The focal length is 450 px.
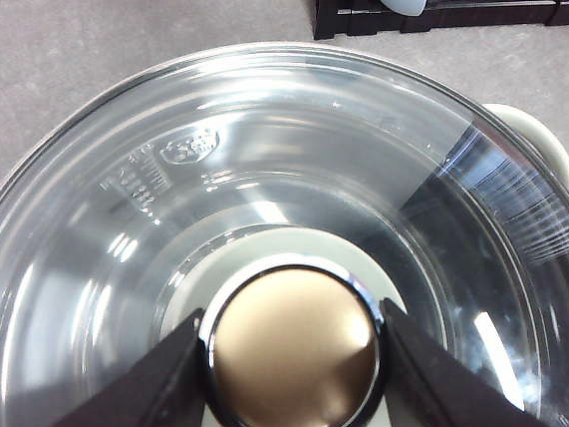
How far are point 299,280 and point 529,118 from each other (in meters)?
0.158

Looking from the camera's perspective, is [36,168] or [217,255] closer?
[217,255]

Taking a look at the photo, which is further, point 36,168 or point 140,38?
point 140,38

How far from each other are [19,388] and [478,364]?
0.165 meters

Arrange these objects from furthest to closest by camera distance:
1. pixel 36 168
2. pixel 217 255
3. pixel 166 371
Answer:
pixel 36 168 → pixel 217 255 → pixel 166 371

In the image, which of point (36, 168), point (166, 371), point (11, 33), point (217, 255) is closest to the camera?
point (166, 371)

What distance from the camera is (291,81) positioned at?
0.613ft

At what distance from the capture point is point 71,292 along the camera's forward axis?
0.175 metres

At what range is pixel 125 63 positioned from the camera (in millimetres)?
346

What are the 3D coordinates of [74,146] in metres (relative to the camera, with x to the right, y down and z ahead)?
(-0.079, -0.025, 0.174)

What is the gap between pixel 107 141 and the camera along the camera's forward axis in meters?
0.177

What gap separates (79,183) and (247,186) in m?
0.064

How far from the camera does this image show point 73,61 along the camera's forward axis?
345 millimetres

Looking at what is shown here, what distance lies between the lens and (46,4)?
1.170 feet

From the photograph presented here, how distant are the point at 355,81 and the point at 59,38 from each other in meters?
0.268

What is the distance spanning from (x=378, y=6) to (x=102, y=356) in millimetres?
292

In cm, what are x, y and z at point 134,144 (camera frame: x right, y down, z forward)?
(-5.9, -2.7, 18.0)

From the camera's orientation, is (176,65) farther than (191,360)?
Yes

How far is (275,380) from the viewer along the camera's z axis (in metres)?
0.106

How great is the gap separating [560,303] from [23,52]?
38.1 centimetres

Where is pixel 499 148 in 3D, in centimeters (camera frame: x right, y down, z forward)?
(8.7, -2.7, 18.1)

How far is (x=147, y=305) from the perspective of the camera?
185mm

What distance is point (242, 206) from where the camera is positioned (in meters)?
0.191
